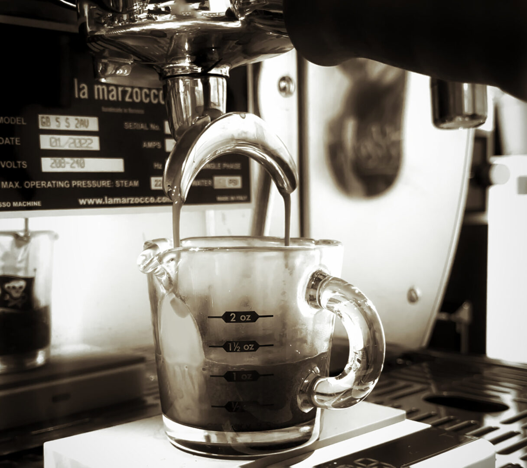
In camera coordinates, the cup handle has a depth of twelve inches.
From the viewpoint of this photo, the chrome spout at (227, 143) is thirteen inches away.
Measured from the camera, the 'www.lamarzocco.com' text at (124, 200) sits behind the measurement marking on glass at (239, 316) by three inches.
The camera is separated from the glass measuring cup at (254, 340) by twelve inches.
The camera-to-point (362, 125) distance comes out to twenty inches.
